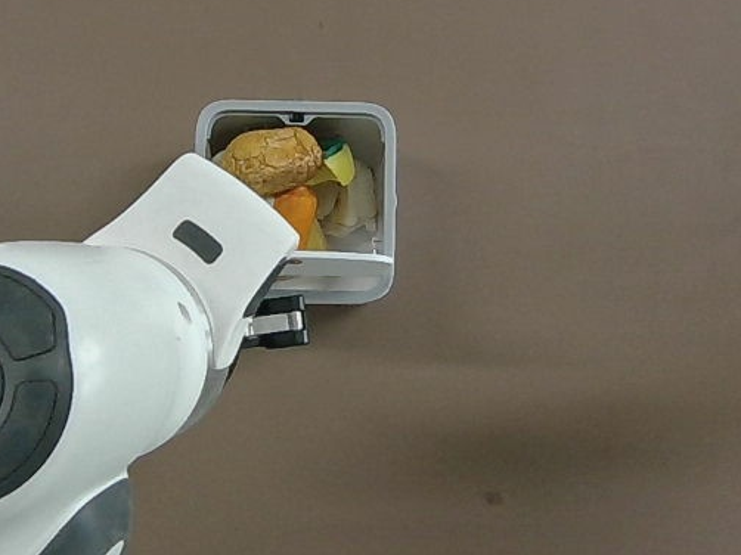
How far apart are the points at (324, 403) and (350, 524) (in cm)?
10.2
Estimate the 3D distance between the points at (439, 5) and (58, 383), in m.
0.681
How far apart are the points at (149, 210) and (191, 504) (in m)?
0.479
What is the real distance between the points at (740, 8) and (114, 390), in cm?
77.8
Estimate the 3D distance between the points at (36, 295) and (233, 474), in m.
0.582
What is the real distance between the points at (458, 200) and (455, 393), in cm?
16.7
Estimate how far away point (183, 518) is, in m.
0.846
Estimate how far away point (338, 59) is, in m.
0.898
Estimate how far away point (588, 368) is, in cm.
86.2
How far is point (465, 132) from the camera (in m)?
0.893
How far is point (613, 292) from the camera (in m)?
0.876
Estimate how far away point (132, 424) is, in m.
0.338
